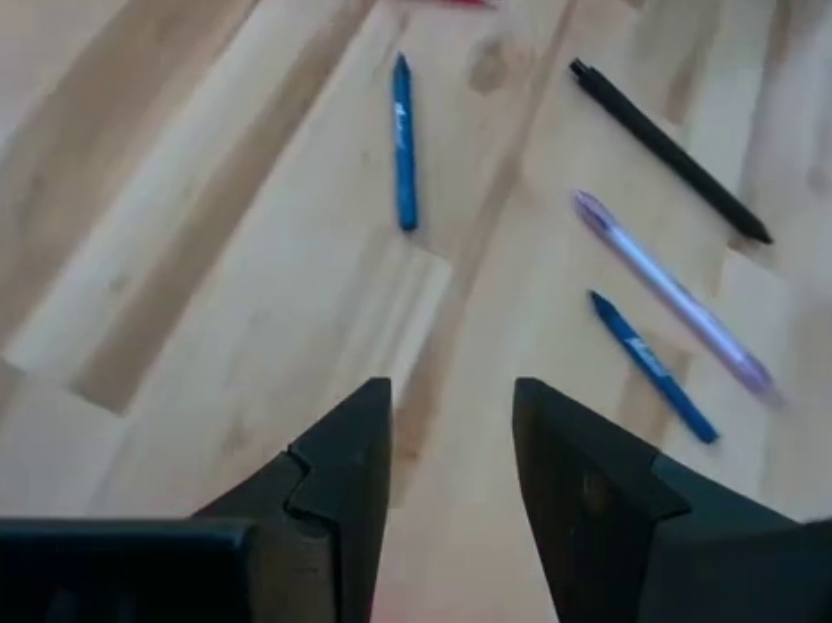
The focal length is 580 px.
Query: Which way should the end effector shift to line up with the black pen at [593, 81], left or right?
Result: right
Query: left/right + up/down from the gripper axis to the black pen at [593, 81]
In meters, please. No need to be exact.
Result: right 0.09; up 0.06
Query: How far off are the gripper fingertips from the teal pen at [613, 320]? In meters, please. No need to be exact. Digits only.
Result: 0.18
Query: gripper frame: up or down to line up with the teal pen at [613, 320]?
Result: down
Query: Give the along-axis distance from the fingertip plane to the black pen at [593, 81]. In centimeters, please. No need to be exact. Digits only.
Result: 23
